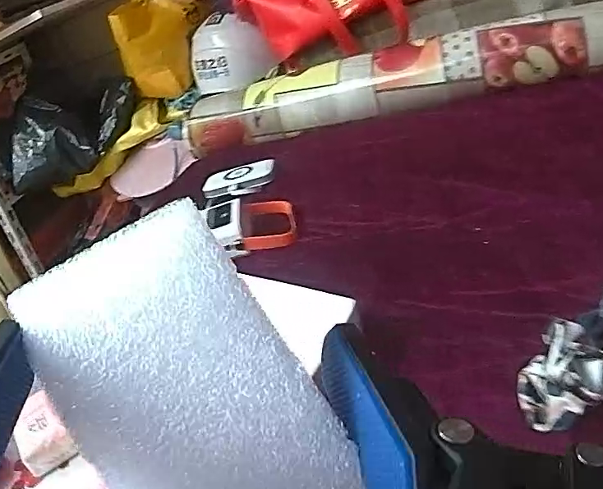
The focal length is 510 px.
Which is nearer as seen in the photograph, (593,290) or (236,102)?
(593,290)

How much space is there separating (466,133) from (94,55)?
3.321 feet

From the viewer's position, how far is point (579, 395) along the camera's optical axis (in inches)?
9.52

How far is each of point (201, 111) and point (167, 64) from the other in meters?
0.24

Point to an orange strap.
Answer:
(250, 210)

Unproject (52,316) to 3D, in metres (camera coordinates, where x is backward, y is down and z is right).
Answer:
(-0.111, 0.018, -0.059)

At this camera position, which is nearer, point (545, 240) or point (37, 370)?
point (37, 370)

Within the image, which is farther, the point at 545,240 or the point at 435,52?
the point at 435,52

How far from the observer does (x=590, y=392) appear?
9.47 inches

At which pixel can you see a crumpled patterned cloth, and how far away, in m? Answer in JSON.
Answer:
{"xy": [577, 363], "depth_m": 0.256}

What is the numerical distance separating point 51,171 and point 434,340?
955 mm

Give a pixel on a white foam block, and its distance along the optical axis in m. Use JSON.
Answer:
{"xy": [191, 412], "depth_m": 0.103}

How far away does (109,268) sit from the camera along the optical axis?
11.9 centimetres

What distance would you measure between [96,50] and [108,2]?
0.485 feet

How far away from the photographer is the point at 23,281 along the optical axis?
1107 millimetres

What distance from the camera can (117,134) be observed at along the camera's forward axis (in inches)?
39.80

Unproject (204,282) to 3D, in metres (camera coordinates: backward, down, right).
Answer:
(-0.120, 0.009, -0.023)

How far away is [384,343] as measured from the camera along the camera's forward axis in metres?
0.37

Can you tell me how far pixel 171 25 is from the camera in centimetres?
93.0

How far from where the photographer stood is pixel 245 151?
29.94 inches
